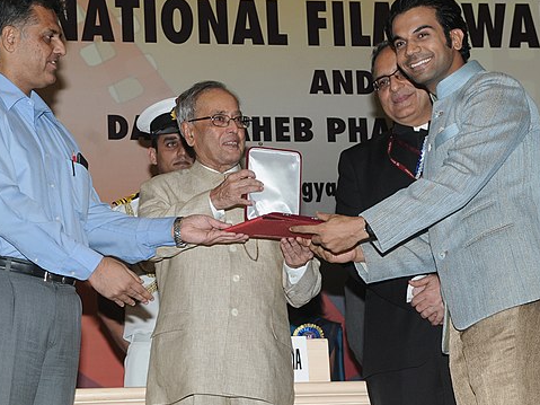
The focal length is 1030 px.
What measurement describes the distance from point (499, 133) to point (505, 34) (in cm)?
342

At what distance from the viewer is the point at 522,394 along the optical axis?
264 cm

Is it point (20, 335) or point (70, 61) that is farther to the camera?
point (70, 61)

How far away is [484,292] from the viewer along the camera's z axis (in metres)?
2.78

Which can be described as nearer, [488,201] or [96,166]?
[488,201]

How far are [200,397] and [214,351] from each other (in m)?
0.15

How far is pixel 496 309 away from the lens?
2733 mm

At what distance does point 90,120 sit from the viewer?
5.55 m

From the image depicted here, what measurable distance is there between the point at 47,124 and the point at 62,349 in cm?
73

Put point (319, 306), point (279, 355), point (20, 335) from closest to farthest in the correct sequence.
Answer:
point (20, 335)
point (279, 355)
point (319, 306)

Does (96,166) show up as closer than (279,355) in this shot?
No

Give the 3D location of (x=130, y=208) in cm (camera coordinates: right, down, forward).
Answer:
(-59, 2, 438)

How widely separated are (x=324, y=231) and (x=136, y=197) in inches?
61.5

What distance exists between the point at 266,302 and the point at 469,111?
883 mm

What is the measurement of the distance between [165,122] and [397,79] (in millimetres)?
1325

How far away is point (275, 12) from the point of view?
5869mm

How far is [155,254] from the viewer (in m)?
3.31

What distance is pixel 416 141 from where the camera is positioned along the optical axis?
3.57 m

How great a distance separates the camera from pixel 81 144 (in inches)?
216

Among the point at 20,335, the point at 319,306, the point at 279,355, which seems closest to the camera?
the point at 20,335

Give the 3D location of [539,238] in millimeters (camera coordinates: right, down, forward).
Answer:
(729, 98, 2809)

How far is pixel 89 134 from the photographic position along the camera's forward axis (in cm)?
553

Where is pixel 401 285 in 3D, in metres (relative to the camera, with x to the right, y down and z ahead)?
(0.43, 0.27, 3.37)
